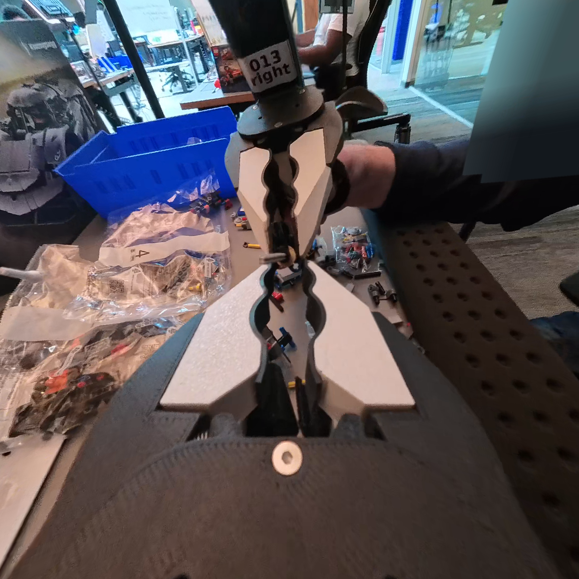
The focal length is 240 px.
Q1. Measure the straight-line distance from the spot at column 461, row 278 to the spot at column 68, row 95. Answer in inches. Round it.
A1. 28

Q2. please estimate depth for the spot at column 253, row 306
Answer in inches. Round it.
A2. 4

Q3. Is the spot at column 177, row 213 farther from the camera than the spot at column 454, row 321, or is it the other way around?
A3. spot at column 177, row 213

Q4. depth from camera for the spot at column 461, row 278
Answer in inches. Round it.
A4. 10

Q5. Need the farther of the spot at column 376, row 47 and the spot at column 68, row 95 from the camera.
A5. spot at column 376, row 47

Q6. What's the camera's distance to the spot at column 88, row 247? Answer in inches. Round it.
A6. 16

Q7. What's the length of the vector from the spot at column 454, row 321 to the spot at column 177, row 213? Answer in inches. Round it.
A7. 16

